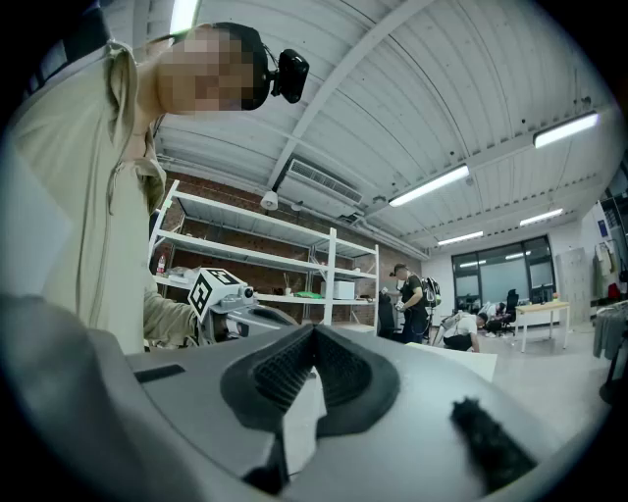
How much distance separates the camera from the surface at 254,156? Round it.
70 inches
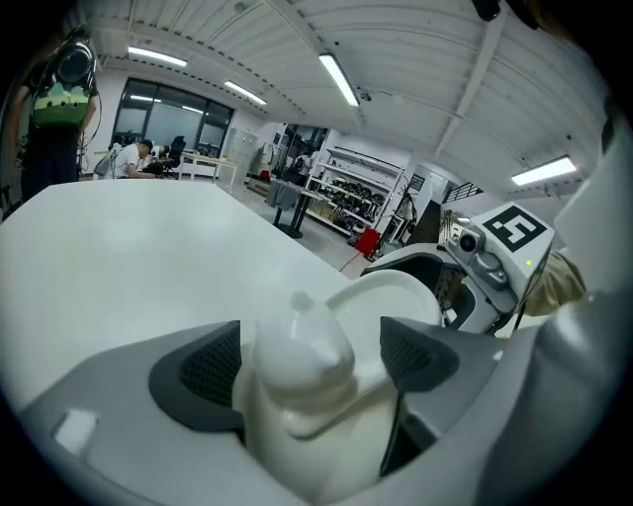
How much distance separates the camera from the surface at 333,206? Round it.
140 inches
